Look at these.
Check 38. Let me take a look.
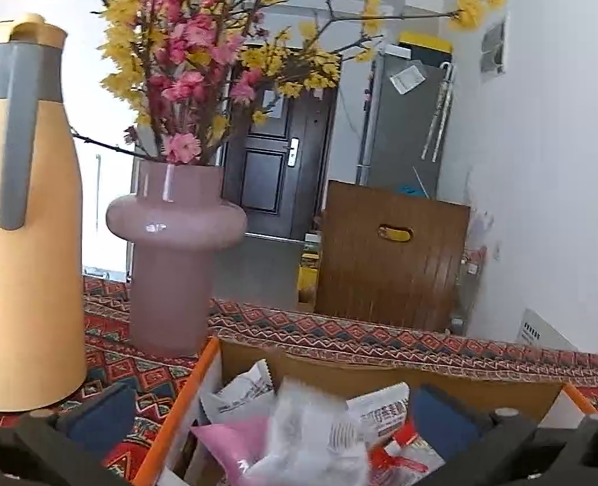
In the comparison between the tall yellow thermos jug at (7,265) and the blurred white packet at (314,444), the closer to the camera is the blurred white packet.
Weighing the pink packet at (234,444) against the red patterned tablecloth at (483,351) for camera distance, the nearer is the pink packet.
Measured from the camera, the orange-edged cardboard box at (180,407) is 235 millimetres away.
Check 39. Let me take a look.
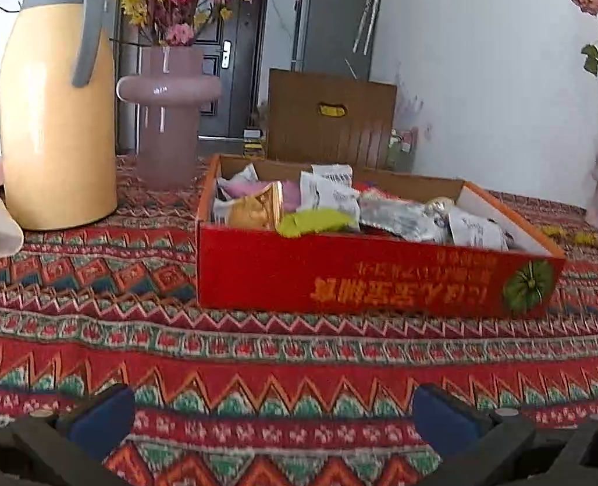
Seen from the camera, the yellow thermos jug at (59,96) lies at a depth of 368 millimetres.
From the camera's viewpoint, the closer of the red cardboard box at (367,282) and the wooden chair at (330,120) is the red cardboard box.
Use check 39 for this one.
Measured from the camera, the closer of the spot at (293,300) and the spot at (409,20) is the spot at (293,300).
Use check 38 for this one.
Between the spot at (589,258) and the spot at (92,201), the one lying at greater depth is the spot at (92,201).
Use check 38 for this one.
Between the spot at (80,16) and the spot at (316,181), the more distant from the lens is the spot at (316,181).
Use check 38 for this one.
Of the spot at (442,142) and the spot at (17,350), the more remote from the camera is the spot at (442,142).
